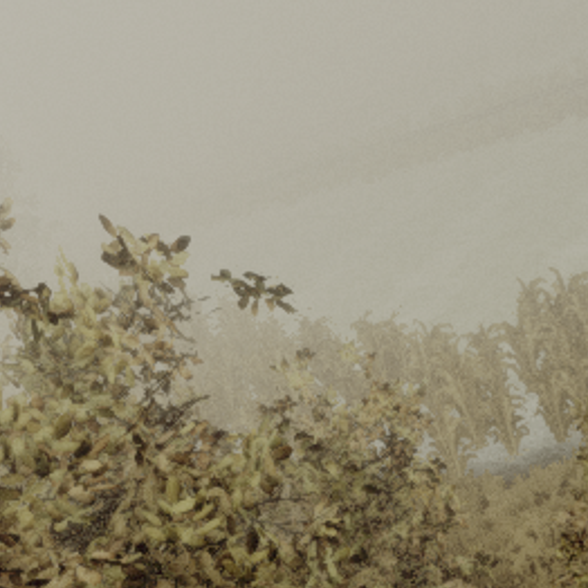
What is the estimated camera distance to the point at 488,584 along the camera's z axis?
26.8ft

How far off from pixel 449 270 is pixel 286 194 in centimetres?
2091

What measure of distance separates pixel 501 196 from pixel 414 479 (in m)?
23.3

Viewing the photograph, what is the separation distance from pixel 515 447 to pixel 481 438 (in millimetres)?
822

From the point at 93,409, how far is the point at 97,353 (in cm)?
136

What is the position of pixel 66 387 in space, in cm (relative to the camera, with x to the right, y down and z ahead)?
(-138, 61, 467)

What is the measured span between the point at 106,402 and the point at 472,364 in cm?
869

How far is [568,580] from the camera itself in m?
4.88

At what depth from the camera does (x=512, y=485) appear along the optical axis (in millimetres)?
10487

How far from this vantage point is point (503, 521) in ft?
31.5

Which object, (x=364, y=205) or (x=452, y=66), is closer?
(x=364, y=205)

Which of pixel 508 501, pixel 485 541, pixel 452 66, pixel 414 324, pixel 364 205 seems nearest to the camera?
pixel 485 541

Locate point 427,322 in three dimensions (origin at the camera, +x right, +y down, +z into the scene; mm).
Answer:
(3970, 862, 20549)

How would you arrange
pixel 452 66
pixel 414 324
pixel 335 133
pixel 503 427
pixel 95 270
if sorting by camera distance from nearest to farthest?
pixel 503 427
pixel 414 324
pixel 95 270
pixel 335 133
pixel 452 66

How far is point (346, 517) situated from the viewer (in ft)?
19.9

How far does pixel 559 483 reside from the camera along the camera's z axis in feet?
34.5

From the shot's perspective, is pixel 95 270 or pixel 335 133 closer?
pixel 95 270

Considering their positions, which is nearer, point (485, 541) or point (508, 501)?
point (485, 541)

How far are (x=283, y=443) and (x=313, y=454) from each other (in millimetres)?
2003

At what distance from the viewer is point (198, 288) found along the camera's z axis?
34.6 meters

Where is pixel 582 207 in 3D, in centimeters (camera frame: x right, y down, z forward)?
(1008, -295, 2431)
